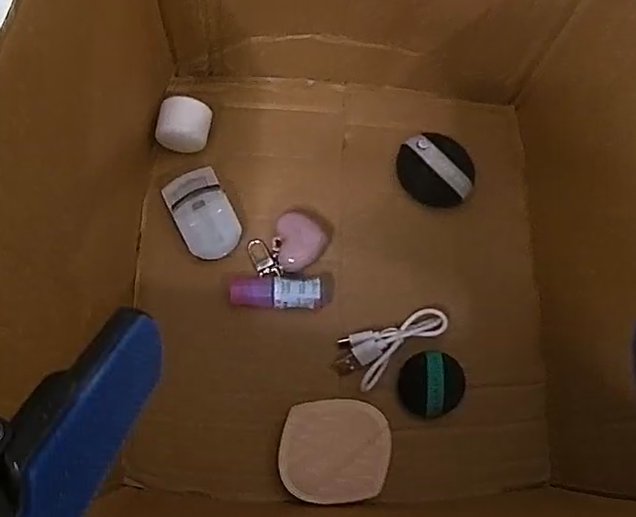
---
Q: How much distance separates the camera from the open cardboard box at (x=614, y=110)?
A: around 26 cm
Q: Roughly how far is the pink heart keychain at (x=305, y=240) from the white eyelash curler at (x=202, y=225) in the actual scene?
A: around 6 cm
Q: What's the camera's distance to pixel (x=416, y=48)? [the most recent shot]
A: around 36 cm
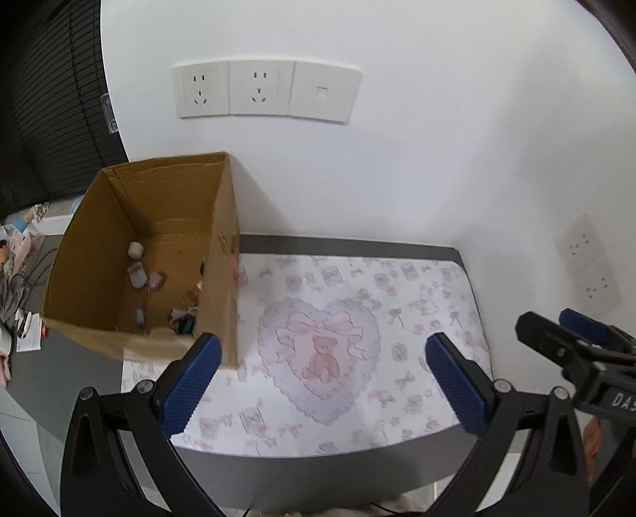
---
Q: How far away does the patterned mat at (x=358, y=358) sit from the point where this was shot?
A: around 43 cm
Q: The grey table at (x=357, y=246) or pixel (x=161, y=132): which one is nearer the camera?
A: pixel (x=161, y=132)
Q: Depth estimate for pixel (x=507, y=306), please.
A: around 43 cm
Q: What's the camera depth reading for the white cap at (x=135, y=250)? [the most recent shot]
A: around 41 cm
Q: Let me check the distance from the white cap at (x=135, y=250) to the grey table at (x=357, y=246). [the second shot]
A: around 51 cm
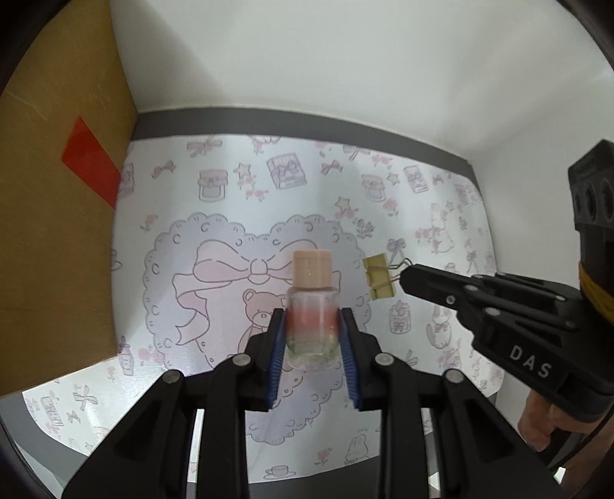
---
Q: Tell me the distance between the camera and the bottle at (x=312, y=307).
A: around 12 cm
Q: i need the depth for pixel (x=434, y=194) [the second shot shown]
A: around 45 cm
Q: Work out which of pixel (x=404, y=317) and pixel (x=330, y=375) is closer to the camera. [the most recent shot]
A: pixel (x=330, y=375)
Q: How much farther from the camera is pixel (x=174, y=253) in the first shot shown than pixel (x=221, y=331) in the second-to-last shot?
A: 7 cm
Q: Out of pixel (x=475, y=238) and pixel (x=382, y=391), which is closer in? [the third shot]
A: pixel (x=382, y=391)
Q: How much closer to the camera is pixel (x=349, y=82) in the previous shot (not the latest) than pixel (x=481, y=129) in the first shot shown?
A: 13 cm
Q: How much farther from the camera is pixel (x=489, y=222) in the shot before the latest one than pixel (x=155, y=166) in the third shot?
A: 28 cm
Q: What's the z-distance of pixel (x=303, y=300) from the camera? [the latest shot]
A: around 12 cm
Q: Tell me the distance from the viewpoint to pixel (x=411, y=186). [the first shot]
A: around 37 cm
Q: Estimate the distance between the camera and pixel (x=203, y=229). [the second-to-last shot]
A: around 48 cm
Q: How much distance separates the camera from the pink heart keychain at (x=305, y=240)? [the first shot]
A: around 35 cm
